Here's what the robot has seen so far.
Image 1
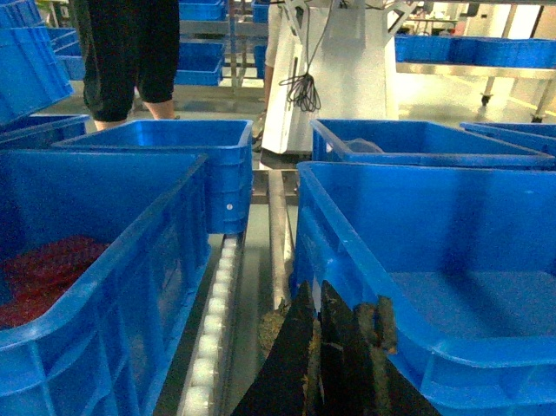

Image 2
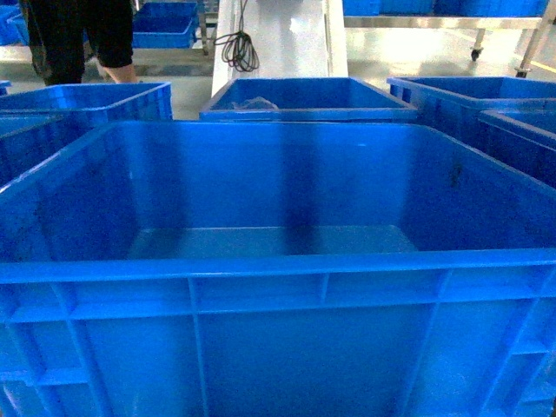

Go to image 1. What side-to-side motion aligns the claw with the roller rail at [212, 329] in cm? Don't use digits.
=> Left ten centimetres.
